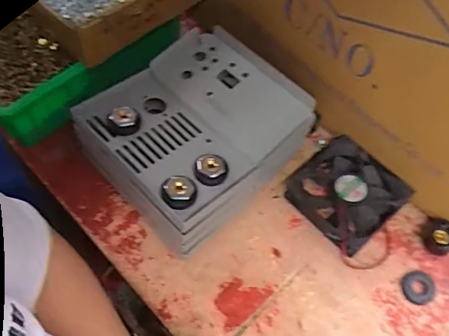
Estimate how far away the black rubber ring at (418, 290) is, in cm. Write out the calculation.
Edge pixels: (401, 287), (435, 287)
Actual size: about 3.2 cm
Size in the image = 435 - 401 = 34 px
Focal length: about 470 px
Depth = focal length * actual size / size in the image = 470 * 3.2 / 34 = 44.2 cm
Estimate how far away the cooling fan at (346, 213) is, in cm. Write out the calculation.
Edge pixels: (311, 157), (382, 225)
Actual size: about 9.9 cm
Size in the image = sqrt((382 - 311)^2 + (225 - 157)^2) = 98 px
Depth = focal length * actual size / size in the image = 470 * 9.9 / 98 = 47.5 cm
